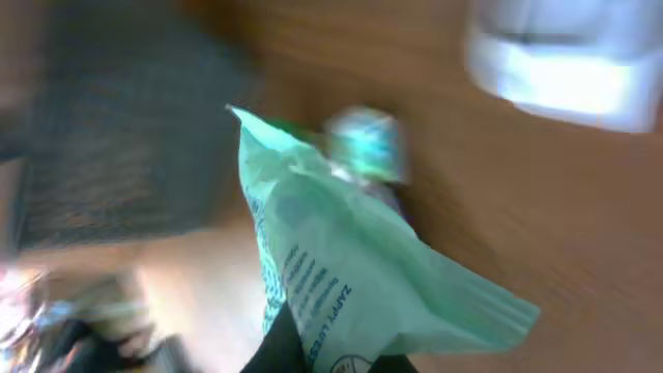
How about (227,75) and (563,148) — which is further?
(227,75)

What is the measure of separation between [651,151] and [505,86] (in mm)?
100

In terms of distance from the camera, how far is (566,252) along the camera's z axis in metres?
0.242

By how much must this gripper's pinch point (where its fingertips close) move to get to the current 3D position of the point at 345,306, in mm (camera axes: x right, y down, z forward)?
(4, -9, -24)

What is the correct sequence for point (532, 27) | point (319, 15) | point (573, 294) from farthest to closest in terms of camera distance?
point (319, 15) > point (573, 294) > point (532, 27)

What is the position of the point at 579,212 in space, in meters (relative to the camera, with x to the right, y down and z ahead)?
(0.181, 0.020, 0.240)

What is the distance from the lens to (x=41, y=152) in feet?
1.313

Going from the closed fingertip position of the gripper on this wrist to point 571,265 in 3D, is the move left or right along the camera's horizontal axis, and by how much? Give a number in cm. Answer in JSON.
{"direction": "right", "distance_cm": 17.5}

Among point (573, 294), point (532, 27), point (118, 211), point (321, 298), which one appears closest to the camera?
point (321, 298)

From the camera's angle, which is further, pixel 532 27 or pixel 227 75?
pixel 227 75

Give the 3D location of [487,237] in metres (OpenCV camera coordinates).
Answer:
(0.133, 0.044, 0.280)

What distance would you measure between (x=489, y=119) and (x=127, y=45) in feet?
1.442

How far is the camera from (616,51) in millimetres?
191

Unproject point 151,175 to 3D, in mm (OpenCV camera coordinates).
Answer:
(-276, -15, 522)

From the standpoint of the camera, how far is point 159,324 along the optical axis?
70.0 cm

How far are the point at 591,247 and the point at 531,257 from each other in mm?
38

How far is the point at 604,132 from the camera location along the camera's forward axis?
235 mm

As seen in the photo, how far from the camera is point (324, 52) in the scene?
0.446 meters

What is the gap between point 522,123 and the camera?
0.272m

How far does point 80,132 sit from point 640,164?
1.866ft

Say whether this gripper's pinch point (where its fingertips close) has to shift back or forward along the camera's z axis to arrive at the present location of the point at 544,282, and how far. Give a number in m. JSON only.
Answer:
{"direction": "forward", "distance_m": 0.154}

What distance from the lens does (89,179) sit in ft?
1.509

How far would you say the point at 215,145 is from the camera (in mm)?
585

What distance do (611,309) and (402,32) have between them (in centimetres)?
30.6

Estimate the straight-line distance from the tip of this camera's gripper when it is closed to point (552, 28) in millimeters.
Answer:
220

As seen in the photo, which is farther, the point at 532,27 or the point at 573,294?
the point at 573,294

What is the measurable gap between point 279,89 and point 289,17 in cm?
11.3
